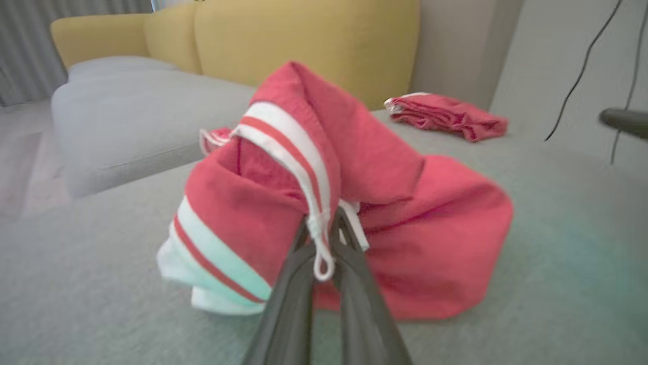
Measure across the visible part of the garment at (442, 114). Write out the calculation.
Real size ≈ 20.3 cm
Edge pixels: (386, 100), (505, 131)
Apparent size = sqrt((505 - 386)^2 + (131 - 100)^2) = 123 px
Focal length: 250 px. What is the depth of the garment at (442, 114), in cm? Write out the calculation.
Distance = focal length * real size / apparent size = 250 * 20.3 / 123 = 41.3 cm
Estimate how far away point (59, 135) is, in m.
0.557
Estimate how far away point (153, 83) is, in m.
0.803
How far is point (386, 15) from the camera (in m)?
0.605
